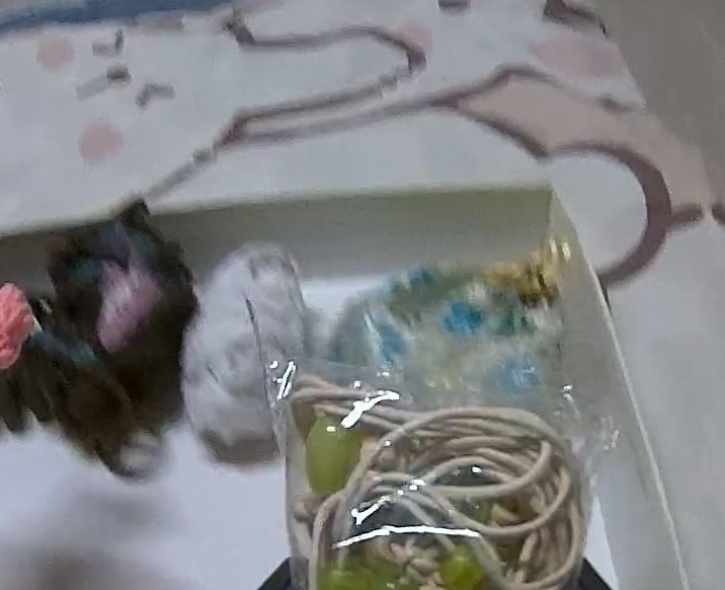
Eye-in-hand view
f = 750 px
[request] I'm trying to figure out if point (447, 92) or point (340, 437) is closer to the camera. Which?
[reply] Point (340, 437).
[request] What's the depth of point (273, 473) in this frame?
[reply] Around 0.275 meters.
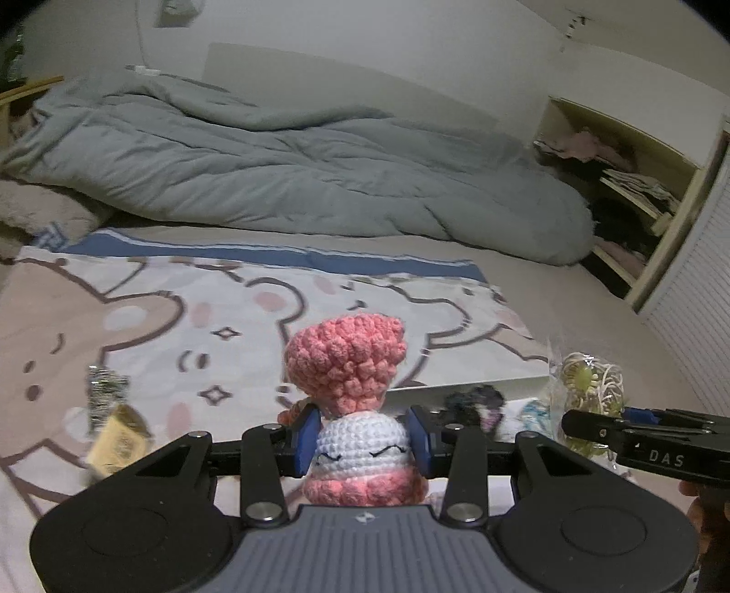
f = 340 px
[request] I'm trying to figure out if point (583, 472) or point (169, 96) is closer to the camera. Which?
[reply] Point (583, 472).
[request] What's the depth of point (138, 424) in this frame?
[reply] Around 0.270 meters.
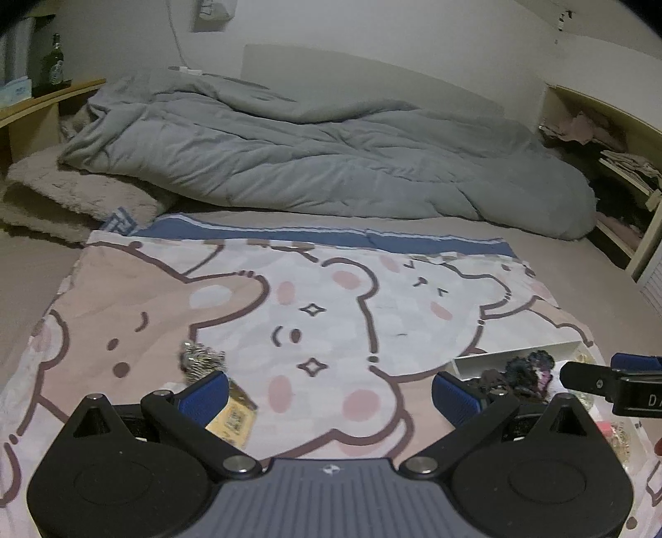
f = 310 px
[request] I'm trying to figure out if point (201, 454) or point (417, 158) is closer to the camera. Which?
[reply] Point (201, 454).
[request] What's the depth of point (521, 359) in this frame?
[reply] Around 0.359 meters.
